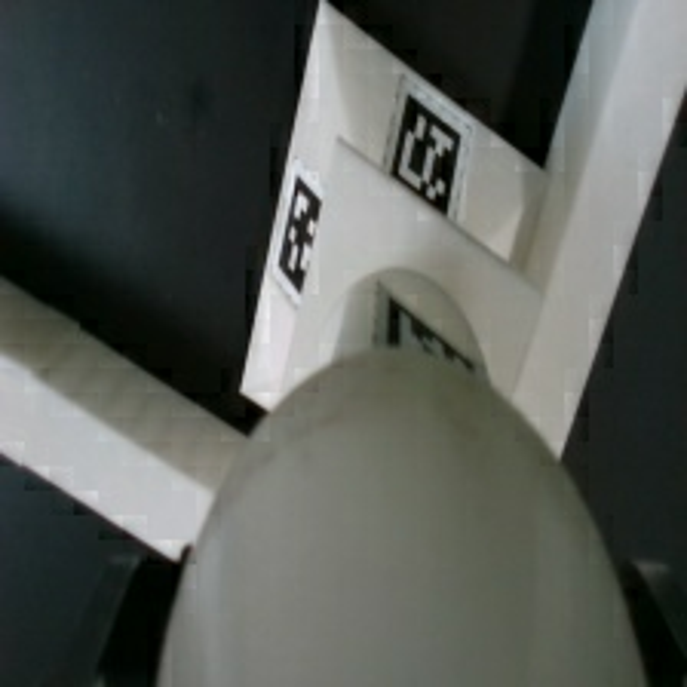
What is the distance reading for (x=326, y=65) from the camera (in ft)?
0.514

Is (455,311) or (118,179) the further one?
(118,179)

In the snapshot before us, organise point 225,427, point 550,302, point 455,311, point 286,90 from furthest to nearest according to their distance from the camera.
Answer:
point 225,427 > point 286,90 > point 550,302 > point 455,311

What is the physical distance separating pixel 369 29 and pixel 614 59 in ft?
0.252

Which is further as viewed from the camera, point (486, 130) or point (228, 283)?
point (228, 283)

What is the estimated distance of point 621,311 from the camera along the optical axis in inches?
7.23

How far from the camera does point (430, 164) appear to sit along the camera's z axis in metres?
0.158

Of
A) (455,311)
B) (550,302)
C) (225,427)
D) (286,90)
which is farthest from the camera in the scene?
(225,427)

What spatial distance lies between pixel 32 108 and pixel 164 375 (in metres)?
0.072

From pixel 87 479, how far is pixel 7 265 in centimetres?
6.3

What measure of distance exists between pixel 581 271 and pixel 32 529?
0.740 feet

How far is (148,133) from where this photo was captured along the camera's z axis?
0.178m

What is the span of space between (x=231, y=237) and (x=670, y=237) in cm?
16.2

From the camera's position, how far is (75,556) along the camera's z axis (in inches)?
8.37

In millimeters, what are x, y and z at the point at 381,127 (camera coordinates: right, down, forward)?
(11, -38, 156)

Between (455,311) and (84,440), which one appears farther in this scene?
(84,440)

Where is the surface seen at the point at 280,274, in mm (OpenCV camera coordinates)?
(-24, -13, 172)

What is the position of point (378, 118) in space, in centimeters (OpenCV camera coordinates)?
(1.0, -4.0, 15.7)

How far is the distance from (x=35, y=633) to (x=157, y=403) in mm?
99

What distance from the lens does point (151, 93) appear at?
17.6 cm

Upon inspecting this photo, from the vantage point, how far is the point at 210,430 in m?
0.192

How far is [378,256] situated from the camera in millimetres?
119

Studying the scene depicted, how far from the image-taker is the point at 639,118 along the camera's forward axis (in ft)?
0.462
